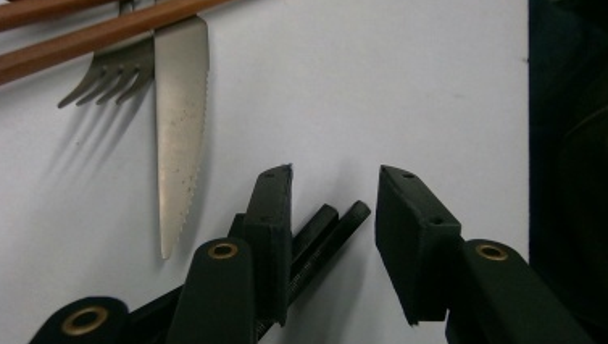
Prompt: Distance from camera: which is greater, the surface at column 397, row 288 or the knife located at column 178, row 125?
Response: The knife located at column 178, row 125.

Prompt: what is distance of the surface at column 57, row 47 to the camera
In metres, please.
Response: Around 0.122 metres.

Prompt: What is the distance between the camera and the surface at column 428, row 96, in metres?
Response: Around 0.150 metres.

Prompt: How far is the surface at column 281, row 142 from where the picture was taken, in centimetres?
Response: Around 13.2 centimetres.

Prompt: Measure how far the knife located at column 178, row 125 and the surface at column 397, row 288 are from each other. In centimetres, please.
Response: Around 8.9 centimetres.

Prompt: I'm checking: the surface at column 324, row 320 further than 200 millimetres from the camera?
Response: No.

